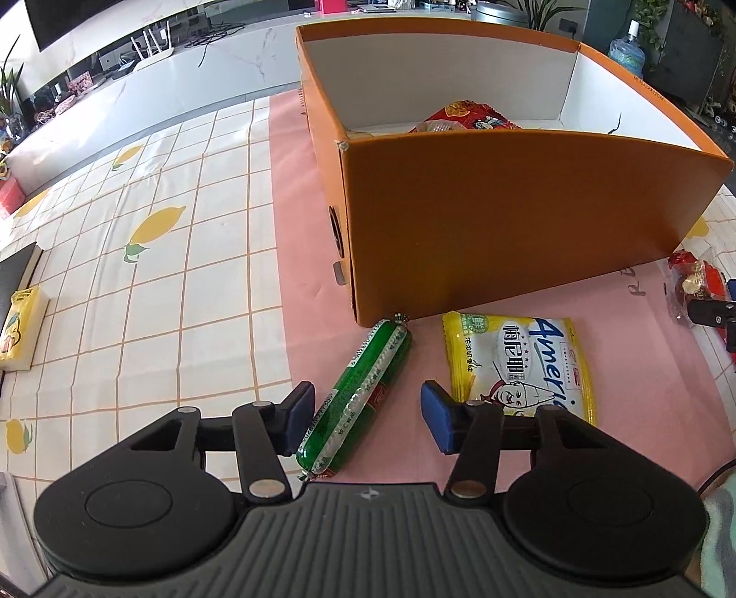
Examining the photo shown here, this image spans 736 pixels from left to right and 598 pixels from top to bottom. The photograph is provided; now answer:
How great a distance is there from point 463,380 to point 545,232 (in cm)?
8.4

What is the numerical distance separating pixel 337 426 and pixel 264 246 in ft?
0.459

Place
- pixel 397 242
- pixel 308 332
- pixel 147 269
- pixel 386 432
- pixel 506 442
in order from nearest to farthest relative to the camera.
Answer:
pixel 506 442, pixel 397 242, pixel 386 432, pixel 308 332, pixel 147 269

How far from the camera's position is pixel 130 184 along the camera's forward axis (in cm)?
28.1

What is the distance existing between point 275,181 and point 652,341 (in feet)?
1.036

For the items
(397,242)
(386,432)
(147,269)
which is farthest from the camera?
(147,269)

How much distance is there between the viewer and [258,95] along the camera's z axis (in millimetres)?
1236

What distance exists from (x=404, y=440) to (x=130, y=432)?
159 mm

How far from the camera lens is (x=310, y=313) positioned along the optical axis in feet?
0.648

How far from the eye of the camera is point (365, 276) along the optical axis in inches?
5.86

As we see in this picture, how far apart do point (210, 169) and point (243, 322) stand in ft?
0.583

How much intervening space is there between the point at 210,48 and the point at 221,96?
25.5 centimetres

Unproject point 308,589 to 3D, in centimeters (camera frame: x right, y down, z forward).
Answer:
(-0.9, 4.2, 3.8)

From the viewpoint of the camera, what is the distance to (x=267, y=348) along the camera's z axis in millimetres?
187

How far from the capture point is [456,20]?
21.1 centimetres

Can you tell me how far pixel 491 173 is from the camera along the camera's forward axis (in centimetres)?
11.2

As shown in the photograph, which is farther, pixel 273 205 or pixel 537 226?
pixel 273 205

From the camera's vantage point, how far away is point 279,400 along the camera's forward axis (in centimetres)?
17.1

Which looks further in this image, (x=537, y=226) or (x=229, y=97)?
(x=229, y=97)

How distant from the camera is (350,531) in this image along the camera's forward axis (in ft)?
0.166

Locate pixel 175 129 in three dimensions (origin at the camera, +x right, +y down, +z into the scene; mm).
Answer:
(-245, -223, 339)

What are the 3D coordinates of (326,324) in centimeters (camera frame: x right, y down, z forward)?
(-2.5, 1.0, 19.4)

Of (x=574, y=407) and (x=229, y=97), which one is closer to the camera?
(x=574, y=407)
